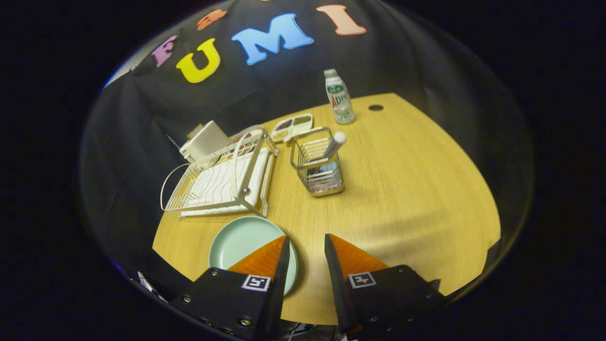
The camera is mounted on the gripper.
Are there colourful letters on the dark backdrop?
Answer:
Yes, there are colourful letters on it.
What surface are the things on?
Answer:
A light wooden table
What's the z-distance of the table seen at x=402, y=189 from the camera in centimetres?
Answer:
23.5 cm
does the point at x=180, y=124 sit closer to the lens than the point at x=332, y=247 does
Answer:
no
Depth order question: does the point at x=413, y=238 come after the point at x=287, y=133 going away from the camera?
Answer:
no
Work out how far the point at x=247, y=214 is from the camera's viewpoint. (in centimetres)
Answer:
31.8 cm
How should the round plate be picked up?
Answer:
Grip it by the rim and keep it level
